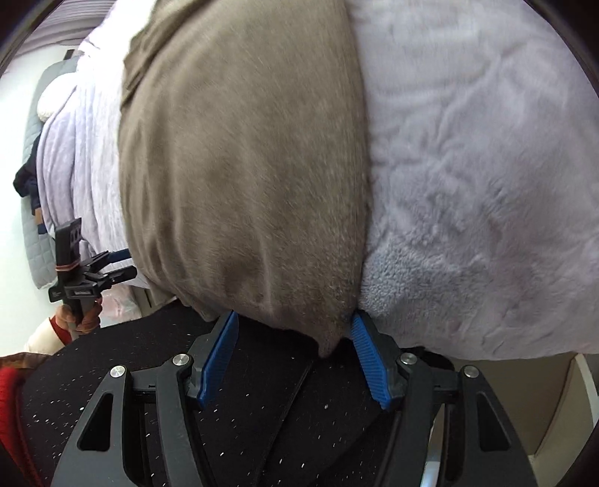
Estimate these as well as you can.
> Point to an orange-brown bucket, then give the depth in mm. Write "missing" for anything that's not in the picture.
missing
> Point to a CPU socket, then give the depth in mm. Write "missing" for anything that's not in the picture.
missing
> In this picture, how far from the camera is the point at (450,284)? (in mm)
Looks like 82 millimetres.
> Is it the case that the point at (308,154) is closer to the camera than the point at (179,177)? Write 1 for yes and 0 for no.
1
